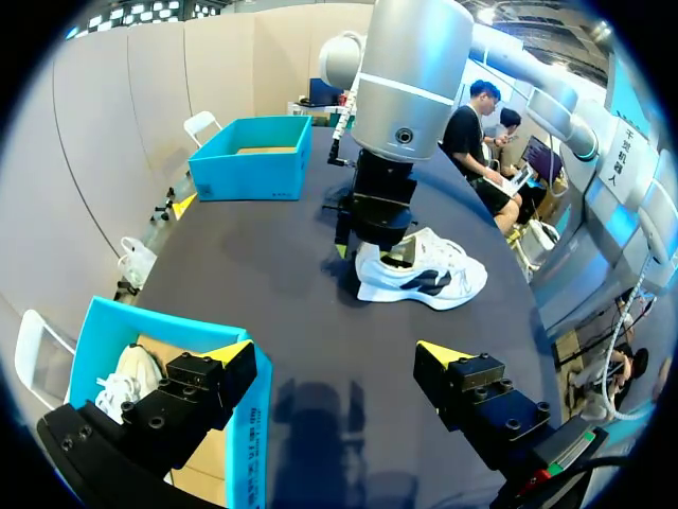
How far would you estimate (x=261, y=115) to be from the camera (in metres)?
2.262

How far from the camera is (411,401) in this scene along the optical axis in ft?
0.949

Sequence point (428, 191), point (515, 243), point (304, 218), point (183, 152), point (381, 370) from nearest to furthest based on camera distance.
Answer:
point (381, 370), point (304, 218), point (428, 191), point (515, 243), point (183, 152)

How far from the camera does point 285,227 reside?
1.665ft

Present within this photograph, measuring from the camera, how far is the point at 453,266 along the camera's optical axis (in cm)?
35.2

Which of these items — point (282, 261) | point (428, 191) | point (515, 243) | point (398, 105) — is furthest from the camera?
point (515, 243)

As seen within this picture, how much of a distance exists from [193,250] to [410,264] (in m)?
0.463

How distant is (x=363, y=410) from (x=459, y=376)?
0.282 meters

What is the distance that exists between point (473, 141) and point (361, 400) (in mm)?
1593

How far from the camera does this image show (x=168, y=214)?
166.7cm

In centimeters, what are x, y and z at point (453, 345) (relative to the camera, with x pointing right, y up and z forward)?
(21.6, -15.8, 35.2)

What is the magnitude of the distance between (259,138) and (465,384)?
3.068ft

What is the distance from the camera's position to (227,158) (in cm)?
45.8

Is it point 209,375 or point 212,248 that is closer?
point 209,375

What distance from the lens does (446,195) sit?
0.673 meters

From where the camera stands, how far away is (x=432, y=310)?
398 mm

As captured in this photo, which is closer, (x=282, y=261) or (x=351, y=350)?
(x=351, y=350)

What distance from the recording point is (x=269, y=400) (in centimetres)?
27.6

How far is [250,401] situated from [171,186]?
2450mm

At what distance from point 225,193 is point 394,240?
1.653 ft

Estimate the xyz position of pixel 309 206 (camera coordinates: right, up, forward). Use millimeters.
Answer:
(-70, 138, 564)

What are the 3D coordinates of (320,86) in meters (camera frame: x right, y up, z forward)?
(-0.130, 1.368, 1.380)

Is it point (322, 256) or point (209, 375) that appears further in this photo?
point (322, 256)
